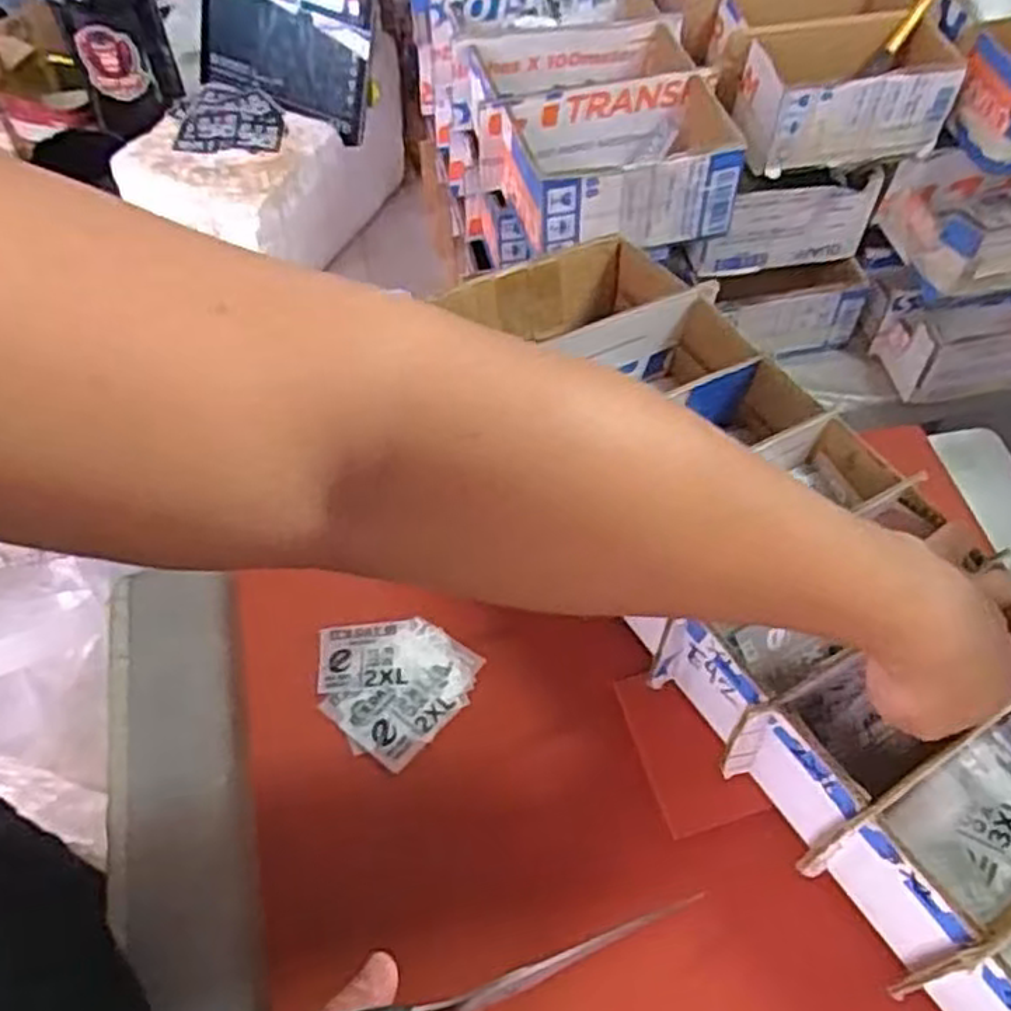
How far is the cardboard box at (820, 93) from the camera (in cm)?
71.6
